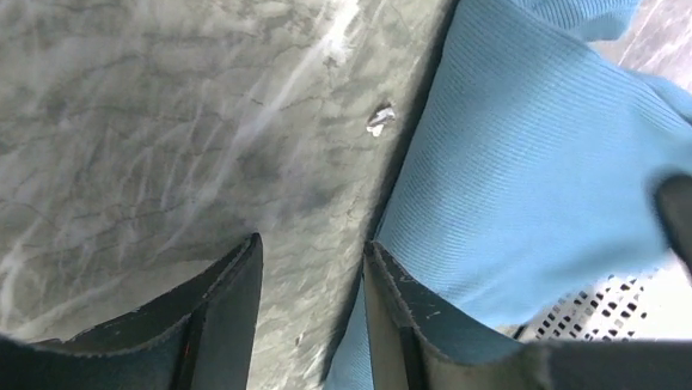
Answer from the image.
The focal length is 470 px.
How far away is the teal cloth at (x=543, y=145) from the hand's fingertips (centimetres)? Roughly is fine.
8 centimeters
